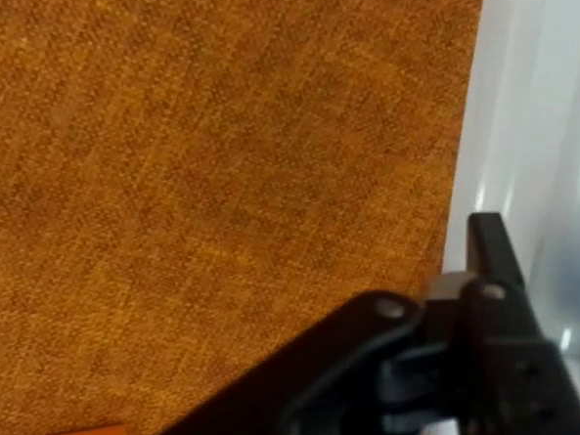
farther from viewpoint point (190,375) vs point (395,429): point (190,375)
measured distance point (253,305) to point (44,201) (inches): 3
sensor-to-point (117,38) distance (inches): 8
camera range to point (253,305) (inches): 10
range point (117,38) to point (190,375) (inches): 5
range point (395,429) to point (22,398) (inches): 7
